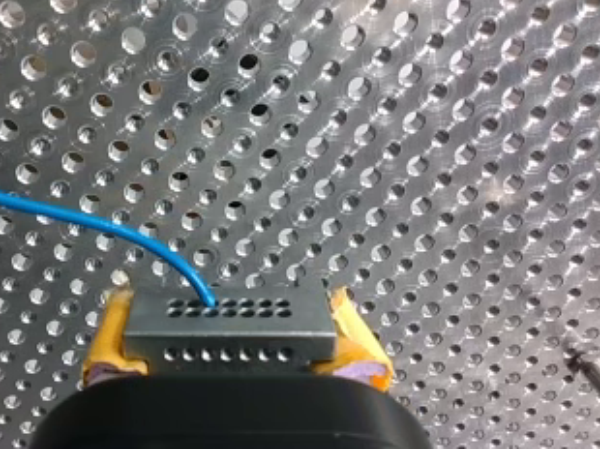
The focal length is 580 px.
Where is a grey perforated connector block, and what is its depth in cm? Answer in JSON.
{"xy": [264, 333], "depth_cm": 11.1}
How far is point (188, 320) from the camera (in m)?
0.115
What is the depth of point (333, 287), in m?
0.282
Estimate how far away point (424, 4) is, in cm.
21.8
